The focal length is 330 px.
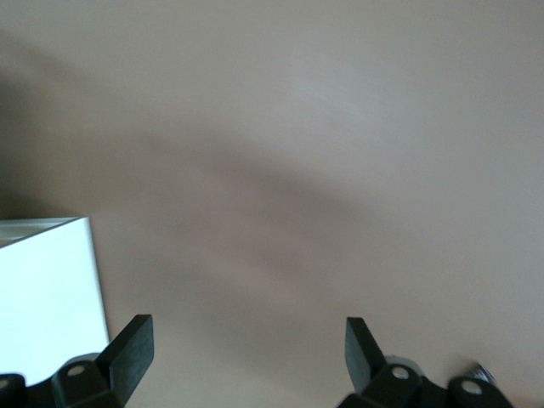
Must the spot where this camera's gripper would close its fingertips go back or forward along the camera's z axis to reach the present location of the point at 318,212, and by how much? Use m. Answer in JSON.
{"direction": "forward", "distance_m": 0.304}

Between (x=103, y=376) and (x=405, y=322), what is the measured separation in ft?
1.55

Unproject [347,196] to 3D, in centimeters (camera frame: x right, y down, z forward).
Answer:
(10.2, -1.2, 45.9)

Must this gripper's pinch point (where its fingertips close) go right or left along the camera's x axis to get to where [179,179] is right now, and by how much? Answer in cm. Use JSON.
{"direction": "left", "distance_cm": 12.6}

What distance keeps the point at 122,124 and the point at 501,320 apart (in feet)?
2.03

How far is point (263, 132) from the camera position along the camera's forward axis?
1.474 feet

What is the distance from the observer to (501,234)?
0.45 m

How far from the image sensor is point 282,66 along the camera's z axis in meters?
0.43

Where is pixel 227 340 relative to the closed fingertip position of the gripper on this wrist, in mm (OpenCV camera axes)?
(-65, 159, 367)

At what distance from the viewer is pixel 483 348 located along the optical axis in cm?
49.1

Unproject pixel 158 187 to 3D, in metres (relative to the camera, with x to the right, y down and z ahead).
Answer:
(-0.170, -0.026, 0.482)

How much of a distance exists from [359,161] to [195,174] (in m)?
0.23

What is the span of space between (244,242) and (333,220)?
135mm

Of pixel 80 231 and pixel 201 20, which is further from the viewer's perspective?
pixel 80 231

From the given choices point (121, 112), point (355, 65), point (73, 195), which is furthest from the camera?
point (73, 195)

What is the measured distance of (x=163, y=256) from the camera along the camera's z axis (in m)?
0.51

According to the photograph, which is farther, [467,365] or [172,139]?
[467,365]

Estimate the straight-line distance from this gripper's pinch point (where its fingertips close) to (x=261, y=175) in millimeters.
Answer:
316

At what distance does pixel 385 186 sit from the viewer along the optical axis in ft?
1.48

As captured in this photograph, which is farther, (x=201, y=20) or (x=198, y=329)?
(x=198, y=329)

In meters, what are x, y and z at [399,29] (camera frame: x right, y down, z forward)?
(0.155, -0.219, 0.405)

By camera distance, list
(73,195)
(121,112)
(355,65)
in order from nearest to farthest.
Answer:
(355,65), (121,112), (73,195)

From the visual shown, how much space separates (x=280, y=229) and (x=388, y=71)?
0.25 m

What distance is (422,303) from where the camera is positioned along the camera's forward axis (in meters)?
0.48

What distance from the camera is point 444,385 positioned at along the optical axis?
507mm

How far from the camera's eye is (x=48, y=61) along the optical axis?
1.492 feet

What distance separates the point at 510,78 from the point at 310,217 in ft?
1.00
